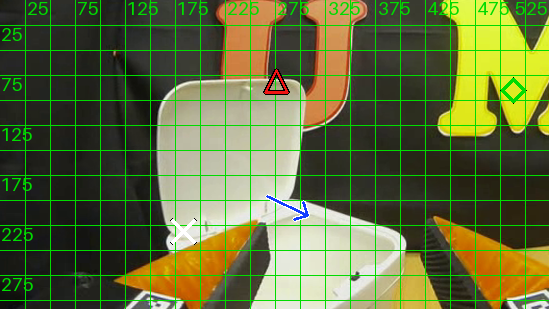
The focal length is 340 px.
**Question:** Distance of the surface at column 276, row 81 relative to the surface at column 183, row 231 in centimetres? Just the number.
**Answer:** 19.6

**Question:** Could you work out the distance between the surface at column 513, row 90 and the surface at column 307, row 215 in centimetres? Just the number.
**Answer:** 42.2

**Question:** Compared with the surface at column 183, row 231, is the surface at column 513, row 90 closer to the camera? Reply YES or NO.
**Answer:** NO

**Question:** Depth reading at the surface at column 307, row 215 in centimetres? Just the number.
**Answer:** 41.0

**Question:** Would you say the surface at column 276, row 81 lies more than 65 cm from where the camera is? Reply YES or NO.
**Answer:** NO

